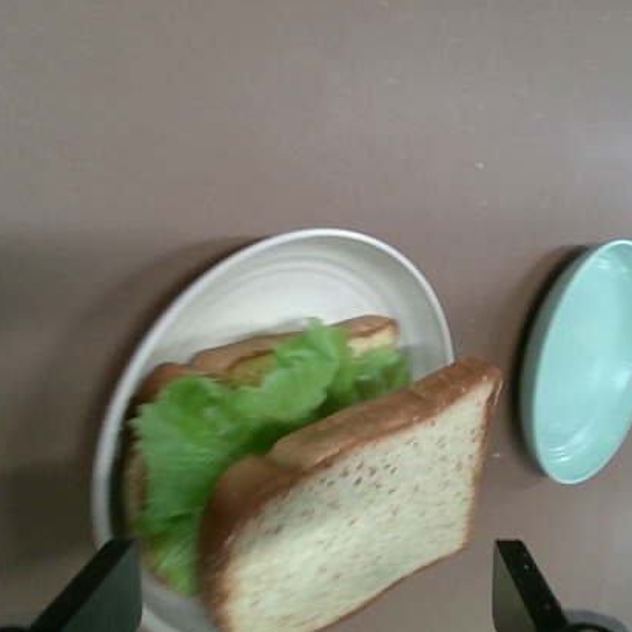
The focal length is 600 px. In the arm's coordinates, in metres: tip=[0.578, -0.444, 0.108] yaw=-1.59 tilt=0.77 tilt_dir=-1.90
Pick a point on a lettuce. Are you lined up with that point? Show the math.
Lettuce: pixel (202, 426)
Where the gripper would land if it went straight down: (175, 443)
Gap right in the image ≈ 0.011 m
Gap up in the image ≈ 0.004 m
Image right, in the arm's axes = (cos(yaw), sin(yaw)) = (cos(-1.59), sin(-1.59)) = (-0.019, -1.000)
Image up, in the arm's axes = (-sin(yaw), cos(yaw)) = (1.000, -0.019)
Move = gap right * image right + gap up * image up = 0.011 * (-0.019, -1.000) + 0.004 * (1.000, -0.019) = (0.004, -0.011) m
Target = tip + move = (0.578, -0.444) + (0.004, -0.011) = (0.582, -0.455) m
Length of the move = sqrt(0.004^2 + (-0.011)^2) = 0.012 m
Lined up (within 0.02 m)? 0.012 < 0.02, so yes
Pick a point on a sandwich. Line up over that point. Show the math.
Sandwich: pixel (298, 477)
Where the gripper would land if it went straight down: (175, 443)
Gap right in the image ≈ 0.029 m
Gap up in the image ≈ -0.010 m
Image right, in the arm's axes = (cos(yaw), sin(yaw)) = (cos(-1.59), sin(-1.59)) = (-0.019, -1.000)
Image up, in the arm's axes = (-sin(yaw), cos(yaw)) = (1.000, -0.019)
Move = gap right * image right + gap up * image up = 0.029 * (-0.019, -1.000) + (-0.010) * (1.000, -0.019) = (-0.011, -0.029) m
Target = tip + move = (0.578, -0.444) + (-0.011, -0.029) = (0.567, -0.473) m
Length of the move = sqrt((-0.011)^2 + (-0.029)^2) = 0.031 m
Lined up to begin with (within 0.02 m)? 0.031 >= 0.02, so no
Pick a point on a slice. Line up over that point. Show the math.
Slice: pixel (359, 500)
Where the gripper would land if it went straight down: (175, 443)
Gap right in the image ≈ 0.060 m
Gap up in the image ≈ -0.034 m
Image right, in the arm's axes = (cos(yaw), sin(yaw)) = (cos(-1.59), sin(-1.59)) = (-0.019, -1.000)
Image up, in the arm's axes = (-sin(yaw), cos(yaw)) = (1.000, -0.019)
Move = gap right * image right + gap up * image up = 0.060 * (-0.019, -1.000) + (-0.034) * (1.000, -0.019) = (-0.035, -0.059) m
Target = tip + move = (0.578, -0.444) + (-0.035, -0.059) = (0.543, -0.503) m
Length of the move = sqrt((-0.035)^2 + (-0.059)^2) = 0.069 m
Lined up to begin with (within 0.02 m)? 0.069 >= 0.02, so no
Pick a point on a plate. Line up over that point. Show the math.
Plate: pixel (595, 326)
Where the gripper would land if it went straight down: (175, 443)
Gap right in the image ≈ 0.383 m
Gap up in the image ≈ -0.045 m (measured in the arm's xy plane; from this camera angle, the point appears above the landing spot)
Image right, in the arm's axes = (cos(yaw), sin(yaw)) = (cos(-1.59), sin(-1.59)) = (-0.019, -1.000)
Image up, in the arm's axes = (-sin(yaw), cos(yaw)) = (1.000, -0.019)
Move = gap right * image right + gap up * image up = 0.383 * (-0.019, -1.000) + (-0.045) * (1.000, -0.019) = (-0.052, -0.382) m
Target = tip + move = (0.578, -0.444) + (-0.052, -0.382) = (0.526, -0.826) m
Length of the move = sqrt((-0.052)^2 + (-0.382)^2) = 0.386 m
Lined up to begin with (within 0.02 m)? 0.386 >= 0.02, so no
